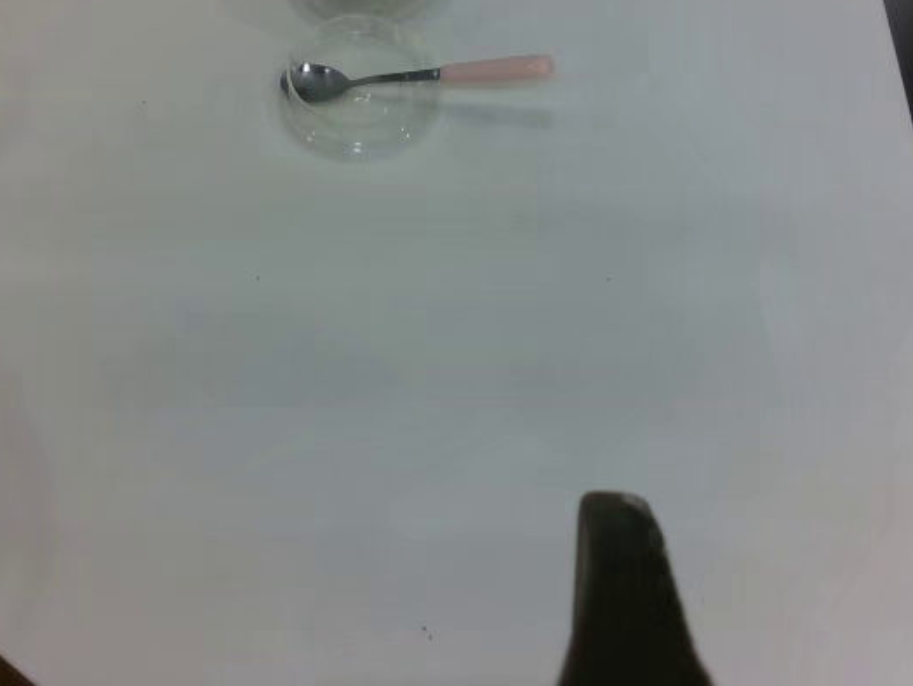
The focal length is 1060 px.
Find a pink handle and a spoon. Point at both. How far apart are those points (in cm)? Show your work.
Pink handle: at (508, 68), depth ~ 59.3 cm
Spoon: at (319, 84), depth ~ 59.3 cm
Difference in the image plane ~ 10.7 cm
Depth difference = 59.3 - 59.3 = 0.0 cm
Distance = sqrt(difference in the image plane**2 + depth difference**2) = sqrt(10.7**2 + 0.0**2) = 10.7 cm
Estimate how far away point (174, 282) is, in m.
0.54
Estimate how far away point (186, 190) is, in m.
0.56
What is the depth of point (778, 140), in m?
0.57
